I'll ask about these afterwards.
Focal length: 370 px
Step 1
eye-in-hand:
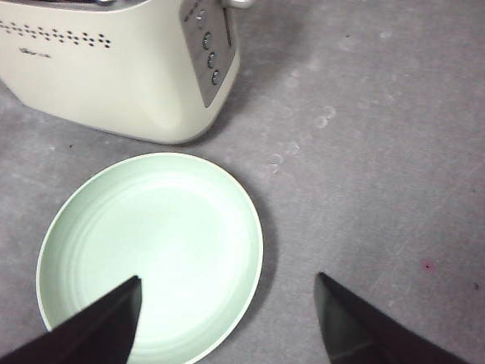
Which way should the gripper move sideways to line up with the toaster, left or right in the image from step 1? left
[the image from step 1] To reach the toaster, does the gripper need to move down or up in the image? up
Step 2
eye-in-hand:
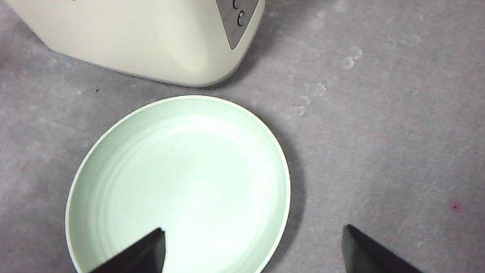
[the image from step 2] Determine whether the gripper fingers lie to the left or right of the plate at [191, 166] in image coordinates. right
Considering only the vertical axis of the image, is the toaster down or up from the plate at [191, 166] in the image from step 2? up
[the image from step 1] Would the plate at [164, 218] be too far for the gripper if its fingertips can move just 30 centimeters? No.
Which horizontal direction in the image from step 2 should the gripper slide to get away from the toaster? right
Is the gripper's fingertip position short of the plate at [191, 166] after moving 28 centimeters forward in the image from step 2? No.
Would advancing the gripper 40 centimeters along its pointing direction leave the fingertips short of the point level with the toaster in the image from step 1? No.
